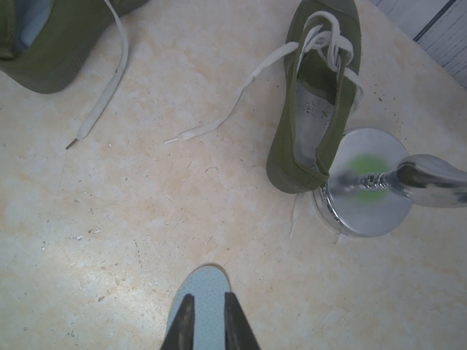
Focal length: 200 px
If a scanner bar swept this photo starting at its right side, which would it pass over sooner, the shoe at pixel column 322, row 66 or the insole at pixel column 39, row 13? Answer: the shoe
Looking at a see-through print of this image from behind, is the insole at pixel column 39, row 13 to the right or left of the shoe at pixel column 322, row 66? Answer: right
